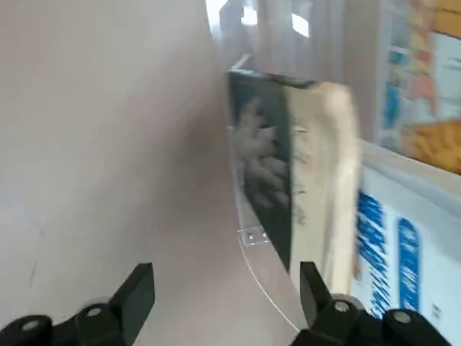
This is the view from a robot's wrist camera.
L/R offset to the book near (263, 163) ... right: 2.6 centimeters
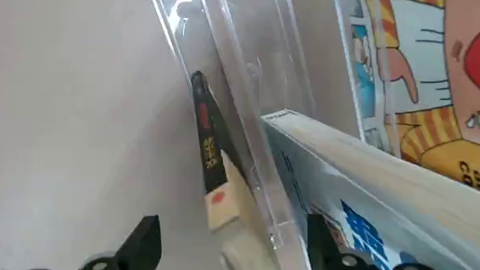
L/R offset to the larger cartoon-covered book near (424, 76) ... right: 7.5 centimeters
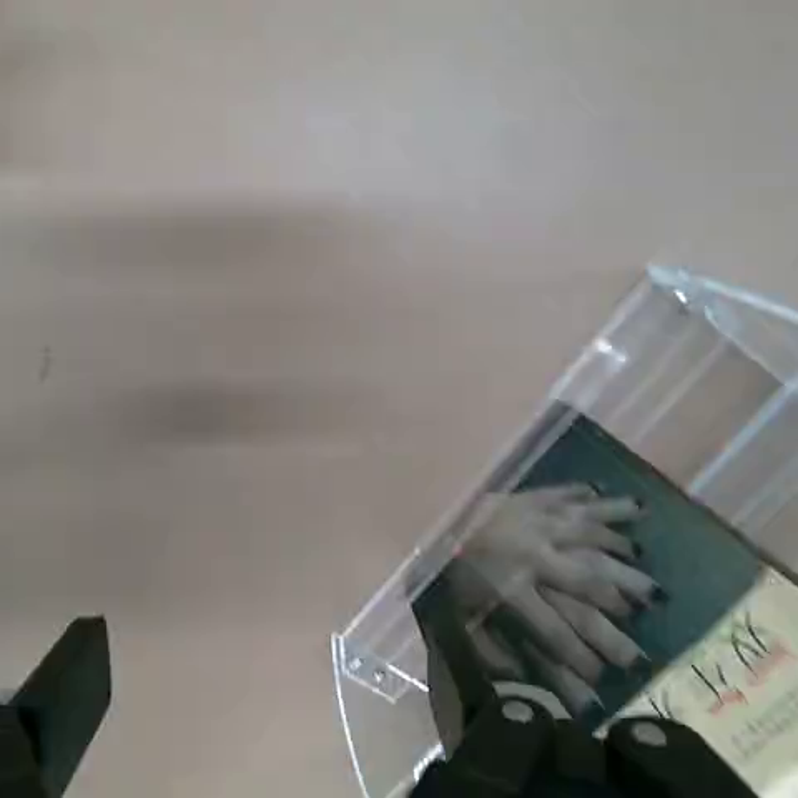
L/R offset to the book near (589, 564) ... right: 14.7 centimeters
